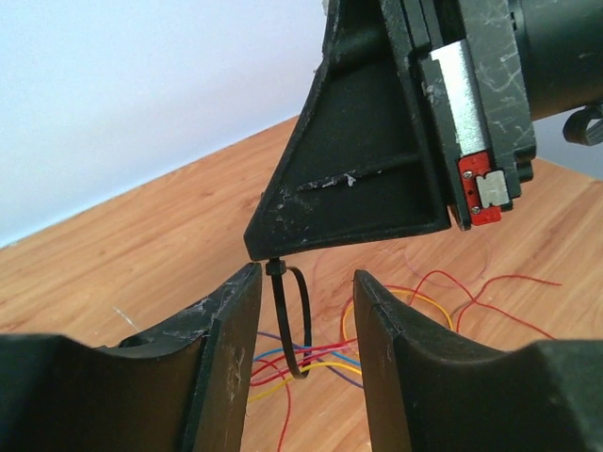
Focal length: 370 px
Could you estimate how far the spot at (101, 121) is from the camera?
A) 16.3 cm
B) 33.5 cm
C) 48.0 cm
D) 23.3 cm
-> C)
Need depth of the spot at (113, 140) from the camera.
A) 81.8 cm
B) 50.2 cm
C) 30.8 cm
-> B)
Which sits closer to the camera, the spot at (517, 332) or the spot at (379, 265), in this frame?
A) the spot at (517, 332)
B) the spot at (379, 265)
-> A)
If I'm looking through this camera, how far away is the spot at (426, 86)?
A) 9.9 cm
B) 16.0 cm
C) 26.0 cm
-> A)
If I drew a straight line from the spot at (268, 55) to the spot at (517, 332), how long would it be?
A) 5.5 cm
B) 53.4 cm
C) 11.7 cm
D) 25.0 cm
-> B)
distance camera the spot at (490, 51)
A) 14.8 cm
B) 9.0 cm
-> B)
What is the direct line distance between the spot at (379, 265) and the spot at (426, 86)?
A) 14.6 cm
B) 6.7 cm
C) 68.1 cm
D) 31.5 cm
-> D)
